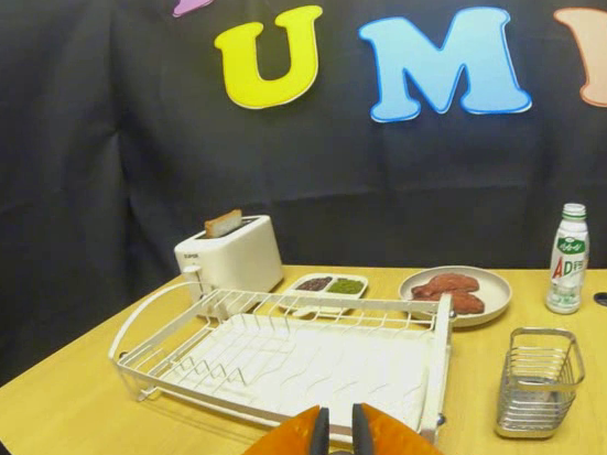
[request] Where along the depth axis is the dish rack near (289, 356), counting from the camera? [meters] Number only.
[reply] 0.466
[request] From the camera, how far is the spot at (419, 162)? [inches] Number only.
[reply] 28.2
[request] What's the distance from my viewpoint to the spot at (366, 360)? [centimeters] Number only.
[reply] 42.7
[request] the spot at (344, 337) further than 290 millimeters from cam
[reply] Yes.
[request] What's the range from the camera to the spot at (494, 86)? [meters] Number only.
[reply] 0.605
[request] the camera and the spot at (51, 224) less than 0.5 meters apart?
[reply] No.
